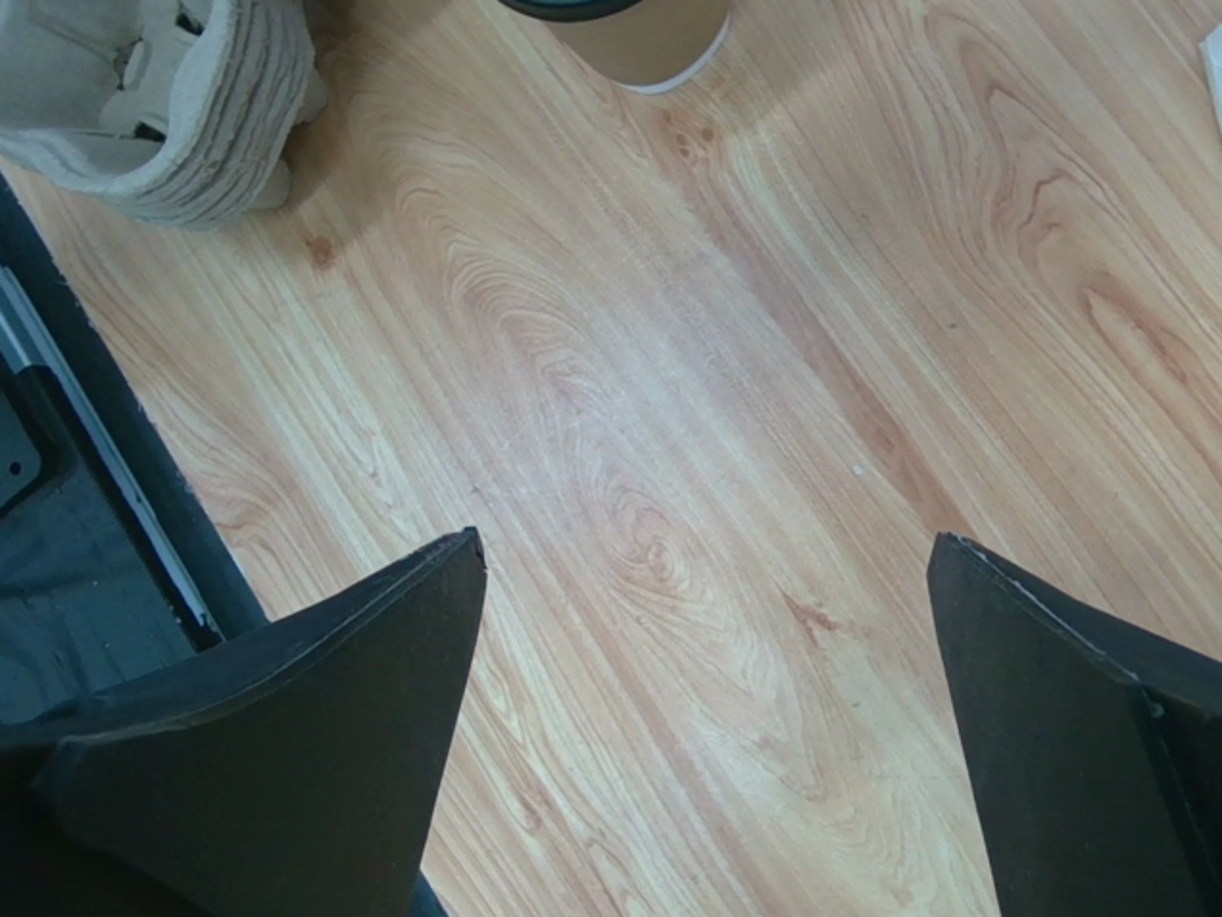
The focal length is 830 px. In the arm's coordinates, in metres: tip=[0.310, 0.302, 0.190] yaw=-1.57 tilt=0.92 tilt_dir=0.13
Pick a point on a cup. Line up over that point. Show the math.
Cup: at (646, 39)
Going straight down, the gripper lands at: (784, 514)
Gap right in the picture: about -0.040 m
Gap up in the picture: about 0.162 m
Picture right, in the arm's axes = (cos(yaw), sin(yaw)) = (cos(-1.57), sin(-1.57)) = (0.001, -1.000)
Picture up, in the arm's axes = (-sin(yaw), cos(yaw)) = (1.000, 0.001)
Move = gap right * picture right + gap up * picture up = -0.040 * (0.001, -1.000) + 0.162 * (1.000, 0.001) = (0.162, 0.040) m
Target = tip + move = (0.310, 0.302) + (0.162, 0.040) = (0.472, 0.342) m
Length of the move = sqrt(0.162^2 + 0.040^2) = 0.167 m
Lined up to begin with (within 0.02 m)? 0.167 >= 0.02, so no
